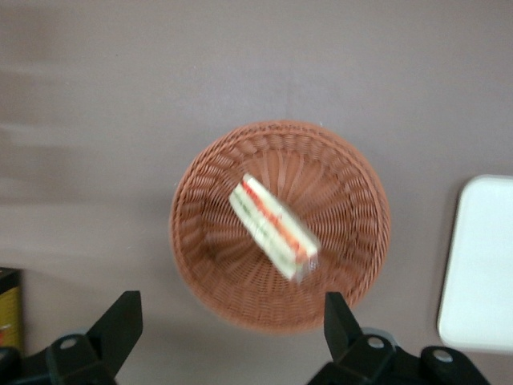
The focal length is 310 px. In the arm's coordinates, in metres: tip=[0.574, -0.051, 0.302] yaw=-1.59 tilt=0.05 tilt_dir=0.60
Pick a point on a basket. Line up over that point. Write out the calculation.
Basket: at (316, 172)
Spot straight below the gripper: (253, 215)
Error right in the picture: about 0.086 m
Error up in the picture: about 0.051 m
Picture right, in the arm's axes = (cos(yaw), sin(yaw)) = (cos(-1.59), sin(-1.59)) = (-0.019, -1.000)
Picture up, in the arm's axes = (-sin(yaw), cos(yaw)) = (1.000, -0.019)
Move = error right * picture right + error up * picture up = 0.086 * (-0.019, -1.000) + 0.051 * (1.000, -0.019) = (0.049, -0.087) m
New position = tip + move = (0.574, -0.051) + (0.049, -0.087) = (0.623, -0.138) m
Length of the move = sqrt(0.049^2 + (-0.087)^2) = 0.100 m
Lined up before moving (within 0.02 m)? 0.100 >= 0.02, so no
